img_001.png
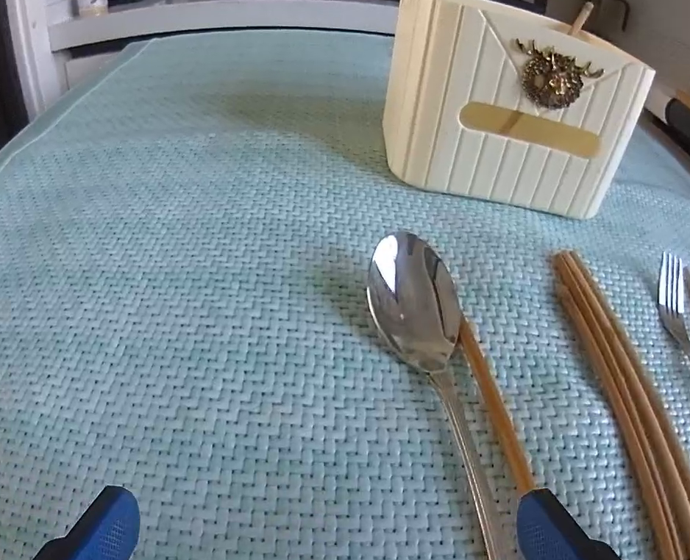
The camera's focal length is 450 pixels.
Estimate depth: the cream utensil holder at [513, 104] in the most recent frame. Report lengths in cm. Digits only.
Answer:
24.2
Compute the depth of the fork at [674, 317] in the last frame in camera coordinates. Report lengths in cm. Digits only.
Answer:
22.9
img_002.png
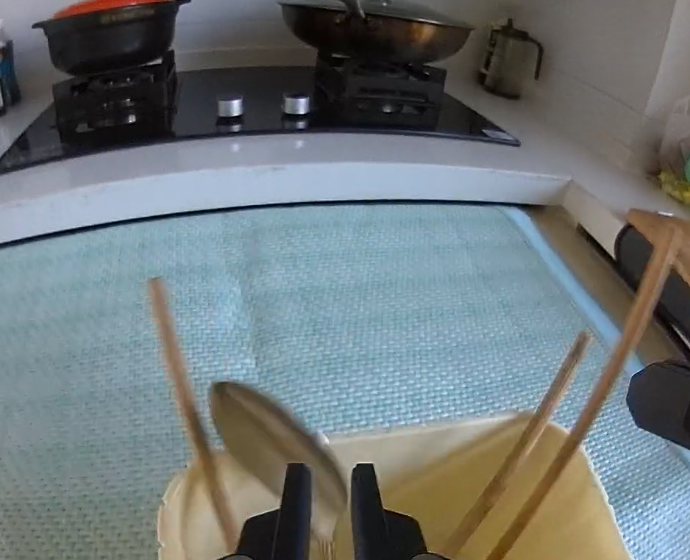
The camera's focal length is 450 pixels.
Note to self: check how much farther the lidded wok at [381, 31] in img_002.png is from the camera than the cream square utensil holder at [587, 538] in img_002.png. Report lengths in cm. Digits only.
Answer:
44.2
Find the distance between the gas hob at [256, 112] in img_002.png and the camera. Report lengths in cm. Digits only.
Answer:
59.1
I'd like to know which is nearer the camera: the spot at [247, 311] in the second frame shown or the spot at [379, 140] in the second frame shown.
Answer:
spot at [247, 311] in the second frame shown
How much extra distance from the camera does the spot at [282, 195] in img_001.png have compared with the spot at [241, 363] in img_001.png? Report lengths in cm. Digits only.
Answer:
9.6
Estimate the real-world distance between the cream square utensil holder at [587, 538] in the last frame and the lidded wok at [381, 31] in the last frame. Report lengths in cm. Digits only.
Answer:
63.3
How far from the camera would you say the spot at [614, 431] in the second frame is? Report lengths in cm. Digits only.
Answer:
31.7
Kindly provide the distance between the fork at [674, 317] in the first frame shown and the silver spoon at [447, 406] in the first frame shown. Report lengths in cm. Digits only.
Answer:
18.1
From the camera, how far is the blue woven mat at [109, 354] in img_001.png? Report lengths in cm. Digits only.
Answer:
17.2
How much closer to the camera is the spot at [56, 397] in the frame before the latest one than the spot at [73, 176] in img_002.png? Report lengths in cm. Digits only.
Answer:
28.3
